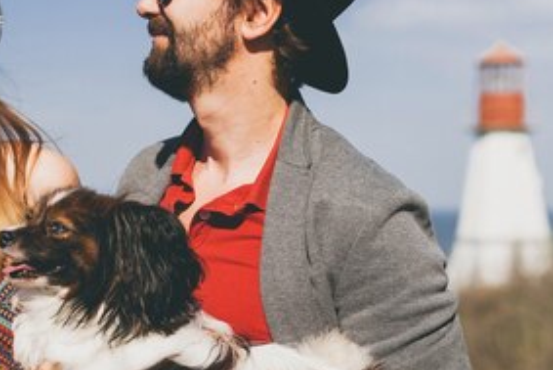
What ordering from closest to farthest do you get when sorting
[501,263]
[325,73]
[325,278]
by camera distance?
[325,278], [325,73], [501,263]

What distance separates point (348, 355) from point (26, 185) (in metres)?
1.27

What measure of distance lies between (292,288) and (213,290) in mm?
341

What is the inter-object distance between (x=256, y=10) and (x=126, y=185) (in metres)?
0.72

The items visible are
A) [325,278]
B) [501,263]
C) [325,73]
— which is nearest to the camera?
[325,278]

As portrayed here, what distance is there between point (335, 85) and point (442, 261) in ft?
2.69

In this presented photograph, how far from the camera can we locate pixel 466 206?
24.5 m

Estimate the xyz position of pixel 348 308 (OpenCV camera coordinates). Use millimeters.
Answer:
(190, 324, 2530)

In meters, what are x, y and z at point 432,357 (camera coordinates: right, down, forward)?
(0.40, 0.45, 2.49)

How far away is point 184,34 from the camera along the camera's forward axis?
2.87 metres

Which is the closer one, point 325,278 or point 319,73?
point 325,278

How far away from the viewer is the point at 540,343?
12549 mm

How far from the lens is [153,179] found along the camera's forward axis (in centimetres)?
308

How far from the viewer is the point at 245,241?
8.81 ft

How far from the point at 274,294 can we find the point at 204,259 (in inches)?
12.9

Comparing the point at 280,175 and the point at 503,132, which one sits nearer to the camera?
the point at 280,175

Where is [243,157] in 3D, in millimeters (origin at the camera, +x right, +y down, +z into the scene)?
(-99, -80, 2868)

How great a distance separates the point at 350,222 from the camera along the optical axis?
2.47 metres

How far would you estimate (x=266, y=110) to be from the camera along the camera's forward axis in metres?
2.88

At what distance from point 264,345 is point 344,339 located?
22 cm

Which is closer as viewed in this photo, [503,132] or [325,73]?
[325,73]

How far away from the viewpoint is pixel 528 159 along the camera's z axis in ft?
80.5

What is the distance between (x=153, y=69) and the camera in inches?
115
